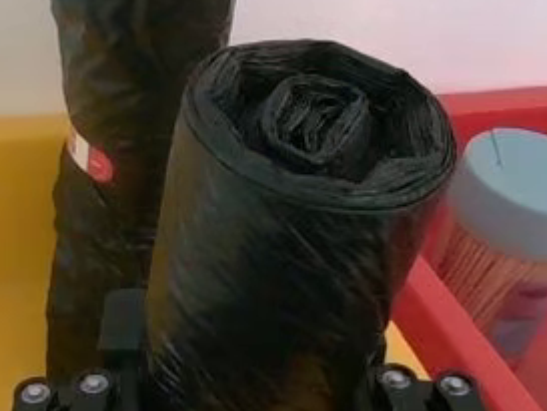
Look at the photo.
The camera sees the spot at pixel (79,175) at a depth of 23 cm.
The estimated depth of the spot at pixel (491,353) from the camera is 22 cm.
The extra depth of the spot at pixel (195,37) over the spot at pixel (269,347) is 7 cm.
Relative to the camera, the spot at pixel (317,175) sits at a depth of 13 cm.
